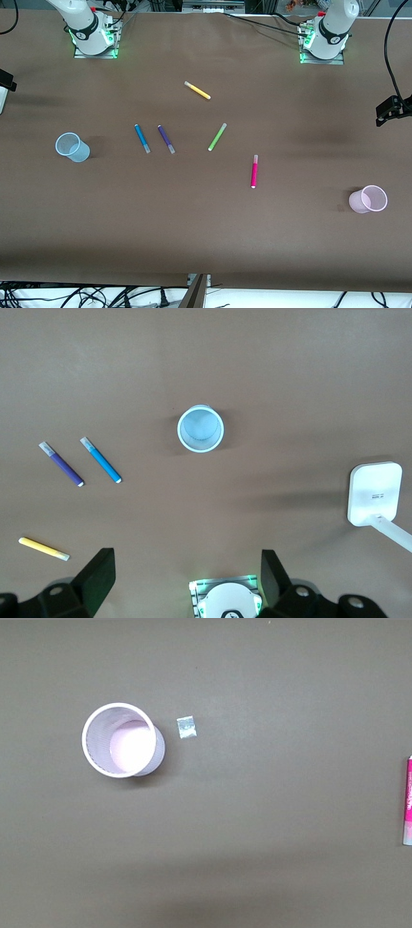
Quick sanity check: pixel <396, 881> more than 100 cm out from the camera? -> no
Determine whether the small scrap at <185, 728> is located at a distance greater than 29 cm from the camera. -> yes
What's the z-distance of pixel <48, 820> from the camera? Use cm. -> 54.7 cm
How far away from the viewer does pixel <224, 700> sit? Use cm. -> 54.3 cm
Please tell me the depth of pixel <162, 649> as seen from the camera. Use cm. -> 54.5 cm
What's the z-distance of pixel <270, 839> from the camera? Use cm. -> 54.0 cm
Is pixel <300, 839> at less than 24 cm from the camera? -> no
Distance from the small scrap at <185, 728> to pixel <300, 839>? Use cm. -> 23.4 cm
